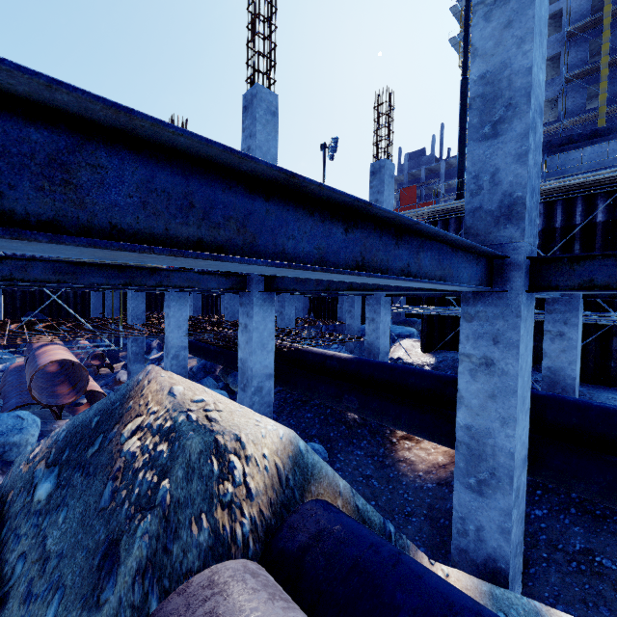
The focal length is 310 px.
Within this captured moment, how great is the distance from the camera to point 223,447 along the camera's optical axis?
2527 millimetres

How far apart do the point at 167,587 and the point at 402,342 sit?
46.1ft

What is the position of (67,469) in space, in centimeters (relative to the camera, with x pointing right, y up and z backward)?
(-222, -149, -284)

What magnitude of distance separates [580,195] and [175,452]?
13182 millimetres

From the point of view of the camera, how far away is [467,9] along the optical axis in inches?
517

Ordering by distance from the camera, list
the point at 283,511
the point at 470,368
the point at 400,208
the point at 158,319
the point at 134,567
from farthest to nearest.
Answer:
the point at 400,208
the point at 158,319
the point at 470,368
the point at 283,511
the point at 134,567

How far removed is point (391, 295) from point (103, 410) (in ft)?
28.9

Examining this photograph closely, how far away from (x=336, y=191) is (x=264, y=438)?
2297mm

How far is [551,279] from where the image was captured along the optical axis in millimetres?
3250

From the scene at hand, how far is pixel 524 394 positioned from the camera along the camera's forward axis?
3.48m

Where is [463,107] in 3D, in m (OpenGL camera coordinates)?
(6.64, 8.63, -13.24)

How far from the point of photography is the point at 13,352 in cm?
1859

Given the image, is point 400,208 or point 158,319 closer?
point 158,319

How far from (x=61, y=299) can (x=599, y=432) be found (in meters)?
30.5

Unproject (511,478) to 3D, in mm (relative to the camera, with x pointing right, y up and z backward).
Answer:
(2166, -1816, -3293)

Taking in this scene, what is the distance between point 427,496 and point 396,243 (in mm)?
6592

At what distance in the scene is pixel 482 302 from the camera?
137 inches

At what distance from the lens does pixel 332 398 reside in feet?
25.8

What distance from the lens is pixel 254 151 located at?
22.3ft

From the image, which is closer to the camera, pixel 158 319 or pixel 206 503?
pixel 206 503

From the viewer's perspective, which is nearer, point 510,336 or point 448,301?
point 510,336

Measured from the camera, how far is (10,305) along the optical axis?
22.0 meters

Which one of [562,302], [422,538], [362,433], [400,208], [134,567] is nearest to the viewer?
[134,567]
